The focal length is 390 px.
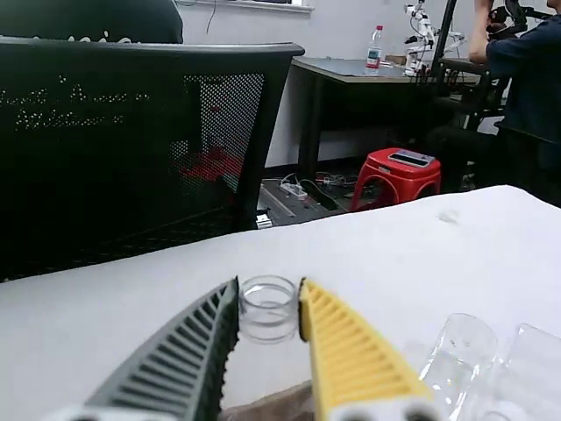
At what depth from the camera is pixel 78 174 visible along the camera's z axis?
48.2cm

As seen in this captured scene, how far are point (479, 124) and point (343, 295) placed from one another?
153.8cm

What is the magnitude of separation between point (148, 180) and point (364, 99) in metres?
1.798

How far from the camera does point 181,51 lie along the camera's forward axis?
1.341 ft

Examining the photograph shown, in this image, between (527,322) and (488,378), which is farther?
(527,322)

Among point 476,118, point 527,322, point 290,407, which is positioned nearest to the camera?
point 290,407

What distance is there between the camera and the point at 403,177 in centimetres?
148.5

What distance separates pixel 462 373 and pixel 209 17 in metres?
1.826

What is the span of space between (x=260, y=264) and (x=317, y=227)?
0.325 ft

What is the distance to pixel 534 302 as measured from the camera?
36.4 cm

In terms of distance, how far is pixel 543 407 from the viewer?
0.865 ft

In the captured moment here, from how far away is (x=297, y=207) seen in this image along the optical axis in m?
1.948

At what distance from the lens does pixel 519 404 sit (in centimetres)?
26.5

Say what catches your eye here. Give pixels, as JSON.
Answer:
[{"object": "clear bottle", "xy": [267, 309]}]

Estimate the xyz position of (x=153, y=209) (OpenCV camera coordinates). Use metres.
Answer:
(-0.182, -0.003, 0.563)

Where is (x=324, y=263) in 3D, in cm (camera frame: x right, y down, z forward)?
(4.3, 5.2, 39.6)

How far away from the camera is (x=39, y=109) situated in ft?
1.345

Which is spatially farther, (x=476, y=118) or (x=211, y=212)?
(x=476, y=118)
